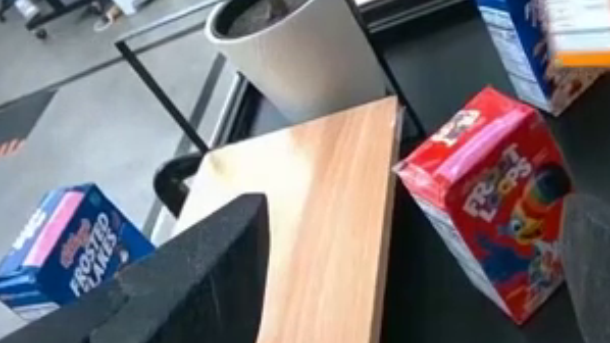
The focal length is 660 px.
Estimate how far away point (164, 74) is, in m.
3.169
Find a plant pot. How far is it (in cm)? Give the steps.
Pixel: (307, 60)
Edges: (236, 68), (353, 19)
Apparent span = sqrt((353 - 236)^2 + (68 - 19)^2) = 127 px
Real span: about 10.9 cm
Distance = focal length * real span / apparent span = 660 * 10.9 / 127 = 56.6 cm
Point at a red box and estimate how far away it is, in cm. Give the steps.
Pixel: (484, 174)
Edges: (448, 244), (562, 165)
Apparent span = sqrt((562 - 448)^2 + (244 - 165)^2) = 139 px
Real span: about 7.6 cm
Distance = focal length * real span / apparent span = 660 * 7.6 / 139 = 36.1 cm
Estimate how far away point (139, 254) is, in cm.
42.9
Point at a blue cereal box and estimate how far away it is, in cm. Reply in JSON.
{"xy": [76, 241], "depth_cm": 38.8}
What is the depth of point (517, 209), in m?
0.357
